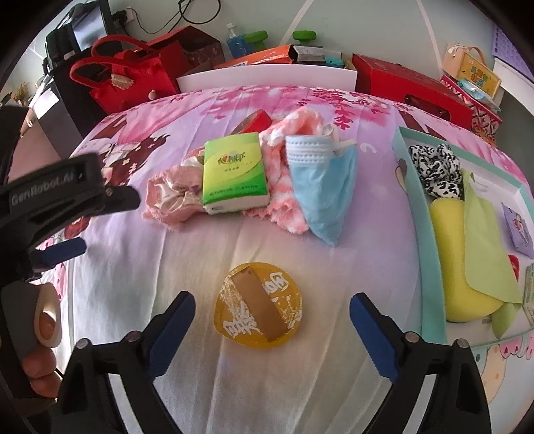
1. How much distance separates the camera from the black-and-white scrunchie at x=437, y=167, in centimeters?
13.3 cm
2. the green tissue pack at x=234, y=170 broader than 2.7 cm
yes
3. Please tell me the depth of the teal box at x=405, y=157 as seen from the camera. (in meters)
0.159 m
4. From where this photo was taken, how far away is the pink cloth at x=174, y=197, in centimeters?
15.4 cm
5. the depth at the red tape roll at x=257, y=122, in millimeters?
175 mm
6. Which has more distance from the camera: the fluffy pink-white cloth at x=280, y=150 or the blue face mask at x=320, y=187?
the fluffy pink-white cloth
